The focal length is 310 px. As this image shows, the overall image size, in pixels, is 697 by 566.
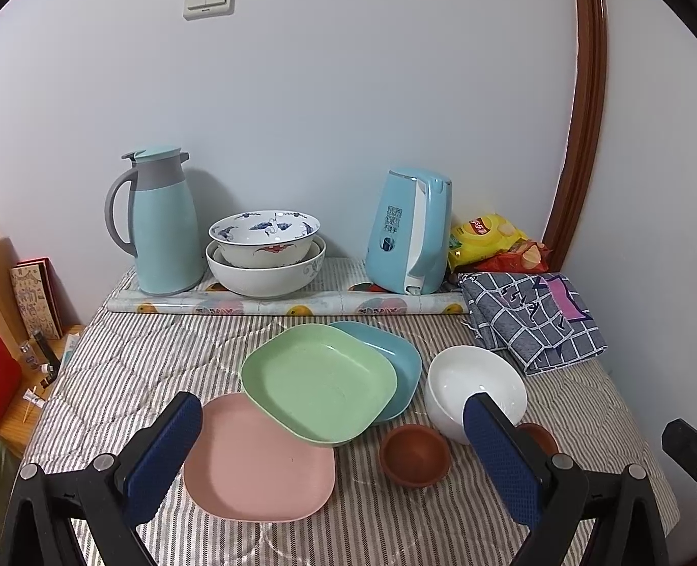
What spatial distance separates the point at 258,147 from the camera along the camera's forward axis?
19.93 inches

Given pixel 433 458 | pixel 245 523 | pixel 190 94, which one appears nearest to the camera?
pixel 245 523

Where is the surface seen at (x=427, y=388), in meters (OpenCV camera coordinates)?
(0.082, 0.107, 0.301)

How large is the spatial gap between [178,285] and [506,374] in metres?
0.51

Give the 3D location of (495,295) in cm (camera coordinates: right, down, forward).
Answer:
(22.8, 1.7, 44.8)

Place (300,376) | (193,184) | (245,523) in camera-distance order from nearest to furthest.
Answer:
(245,523) → (300,376) → (193,184)

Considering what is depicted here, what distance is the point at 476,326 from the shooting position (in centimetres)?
46.0

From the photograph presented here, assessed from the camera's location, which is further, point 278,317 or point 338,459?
point 278,317

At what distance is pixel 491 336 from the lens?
1.420ft

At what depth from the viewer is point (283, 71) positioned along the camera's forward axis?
44.3 centimetres

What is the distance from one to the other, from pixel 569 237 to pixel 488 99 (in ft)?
1.27

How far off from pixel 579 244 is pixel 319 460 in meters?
0.74

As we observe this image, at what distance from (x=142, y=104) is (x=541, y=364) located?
0.81m

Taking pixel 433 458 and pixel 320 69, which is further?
pixel 320 69

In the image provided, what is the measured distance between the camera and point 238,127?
1.576 ft

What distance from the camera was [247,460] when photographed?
0.850 feet

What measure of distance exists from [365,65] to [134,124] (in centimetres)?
43.5

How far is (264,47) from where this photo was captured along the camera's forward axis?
1.355 feet

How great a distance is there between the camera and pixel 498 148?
1.859ft

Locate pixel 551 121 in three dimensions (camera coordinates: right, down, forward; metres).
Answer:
(0.468, -0.381, 0.537)

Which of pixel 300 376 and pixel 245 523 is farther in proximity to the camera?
pixel 300 376

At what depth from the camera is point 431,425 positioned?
32.2 cm

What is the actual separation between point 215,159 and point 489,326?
541 mm
